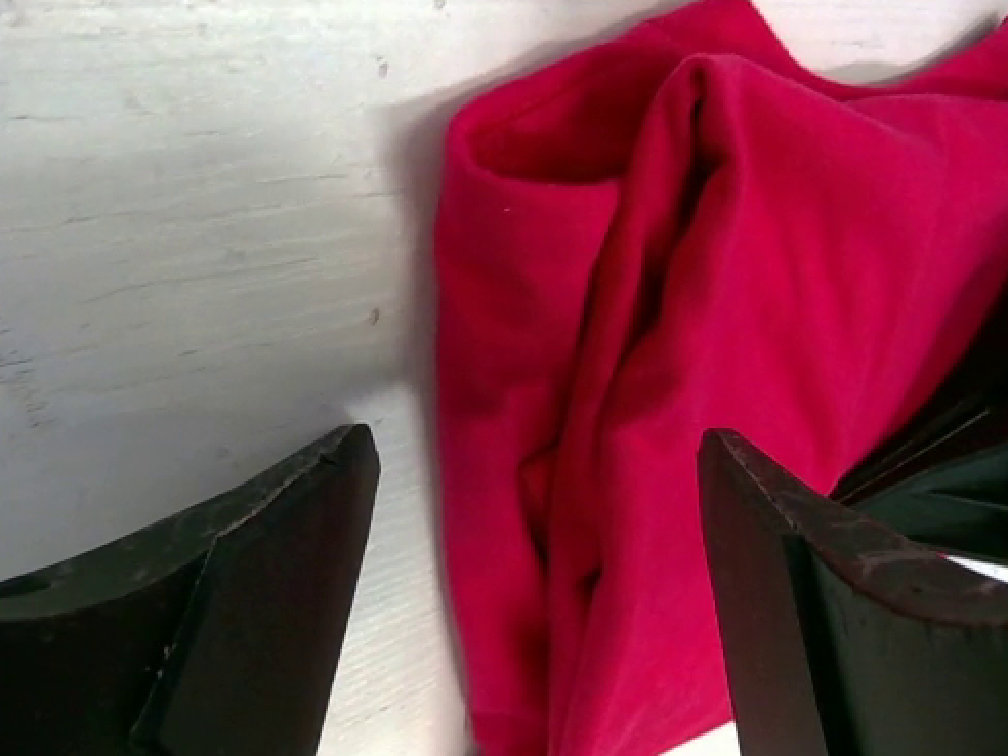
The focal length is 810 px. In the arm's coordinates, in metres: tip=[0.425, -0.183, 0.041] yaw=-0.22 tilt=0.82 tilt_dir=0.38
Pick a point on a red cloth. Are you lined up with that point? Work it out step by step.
Red cloth: pixel (695, 234)
Spot straight below the gripper: (491, 418)
Gap right in the image ≈ 0.031 m
Gap up in the image ≈ 0.037 m
Image right, in the arm's axes = (cos(yaw), sin(yaw)) = (cos(-0.22), sin(-0.22)) = (0.976, -0.218)
Image up, in the arm's axes = (-sin(yaw), cos(yaw)) = (0.218, 0.976)
Move = gap right * image right + gap up * image up = 0.031 * (0.976, -0.218) + 0.037 * (0.218, 0.976) = (0.038, 0.029) m
New position = tip + move = (0.425, -0.183) + (0.038, 0.029) = (0.463, -0.154) m
Distance to move = sqrt(0.038^2 + 0.029^2) = 0.048 m
Lined up (within 0.02 m)? 0.048 >= 0.02, so no
